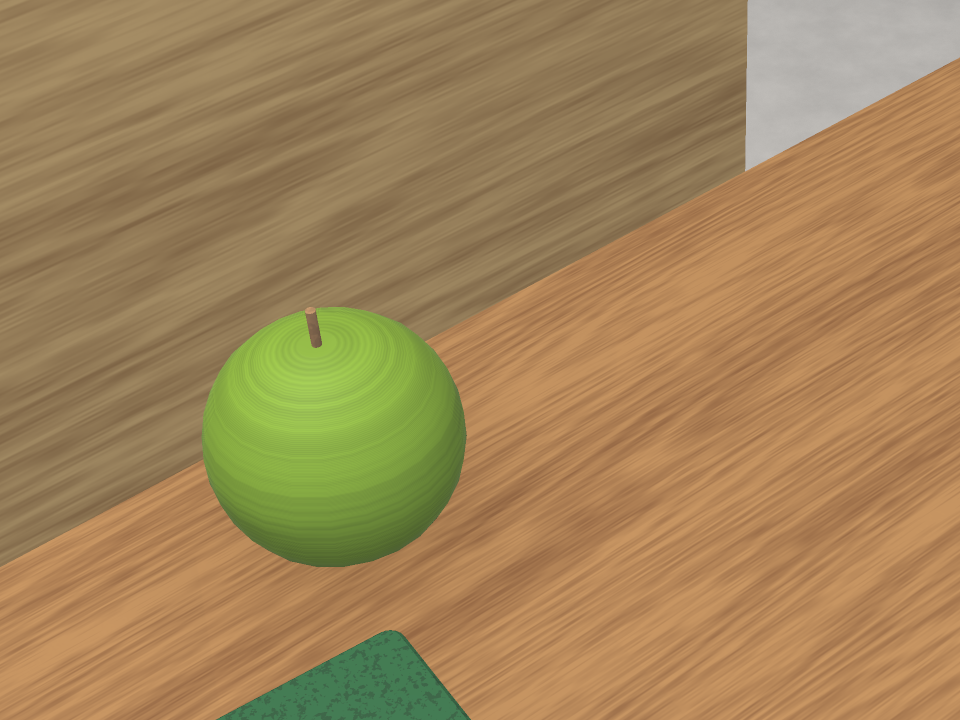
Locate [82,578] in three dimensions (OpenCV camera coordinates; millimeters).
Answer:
(-99, 55, 434)

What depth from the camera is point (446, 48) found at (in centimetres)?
84.0

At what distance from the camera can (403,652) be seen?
1.163ft

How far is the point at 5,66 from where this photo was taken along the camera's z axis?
27.72 inches

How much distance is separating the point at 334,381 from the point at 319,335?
1.2 centimetres

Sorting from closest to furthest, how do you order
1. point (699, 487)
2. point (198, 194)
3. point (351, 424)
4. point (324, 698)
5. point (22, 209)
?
point (324, 698)
point (351, 424)
point (699, 487)
point (22, 209)
point (198, 194)

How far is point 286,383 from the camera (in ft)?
1.299

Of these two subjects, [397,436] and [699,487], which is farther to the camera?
[699,487]

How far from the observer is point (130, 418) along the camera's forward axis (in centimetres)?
83.7

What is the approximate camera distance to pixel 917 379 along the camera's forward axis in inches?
18.20

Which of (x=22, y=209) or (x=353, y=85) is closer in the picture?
(x=22, y=209)

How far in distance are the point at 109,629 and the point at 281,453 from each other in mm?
69

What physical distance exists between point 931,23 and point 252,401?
1558 mm

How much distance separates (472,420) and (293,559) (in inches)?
2.92

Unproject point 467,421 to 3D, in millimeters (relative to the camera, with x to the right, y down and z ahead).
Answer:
(-3, 16, 465)

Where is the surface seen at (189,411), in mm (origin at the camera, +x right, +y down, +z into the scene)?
(-143, 25, 858)

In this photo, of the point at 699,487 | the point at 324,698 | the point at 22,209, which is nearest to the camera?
the point at 324,698

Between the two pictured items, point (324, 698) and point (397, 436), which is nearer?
point (324, 698)

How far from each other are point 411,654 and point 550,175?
0.598 metres

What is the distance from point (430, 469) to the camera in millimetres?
402

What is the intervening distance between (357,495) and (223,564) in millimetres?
57

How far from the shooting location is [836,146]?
546mm

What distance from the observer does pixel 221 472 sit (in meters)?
0.404
